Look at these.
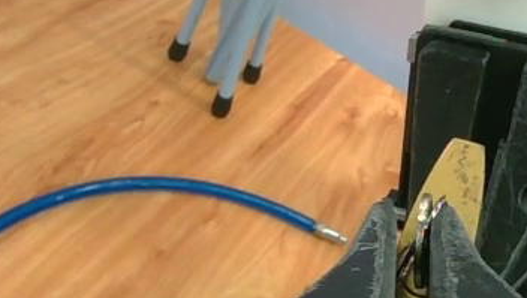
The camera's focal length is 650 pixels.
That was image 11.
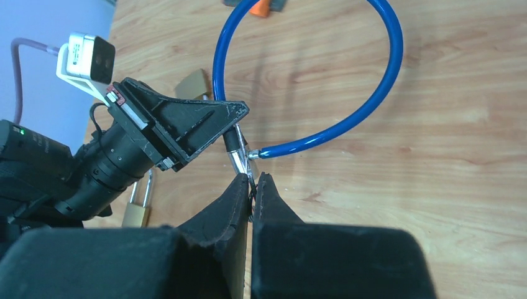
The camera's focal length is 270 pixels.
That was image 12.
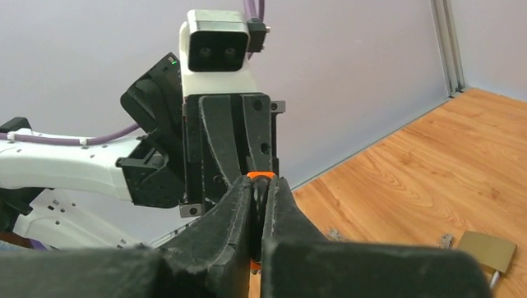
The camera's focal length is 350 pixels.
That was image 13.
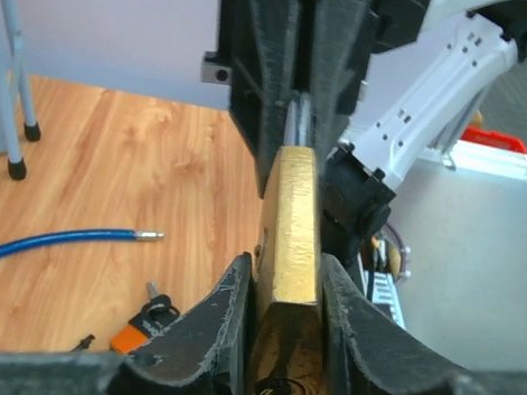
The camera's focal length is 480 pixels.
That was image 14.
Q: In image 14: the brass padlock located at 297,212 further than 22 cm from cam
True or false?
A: False.
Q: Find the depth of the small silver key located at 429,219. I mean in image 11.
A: It's about 12.6 cm away.
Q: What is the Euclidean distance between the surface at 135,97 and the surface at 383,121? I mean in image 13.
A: Approximately 71.5 cm.
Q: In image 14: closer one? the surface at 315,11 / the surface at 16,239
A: The surface at 315,11 is closer to the camera.
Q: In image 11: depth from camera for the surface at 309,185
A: 67.6 cm from the camera.
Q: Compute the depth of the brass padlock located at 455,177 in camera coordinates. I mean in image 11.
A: I'd estimate 14.1 cm.
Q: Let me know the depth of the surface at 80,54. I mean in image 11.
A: It's 70.9 cm away.
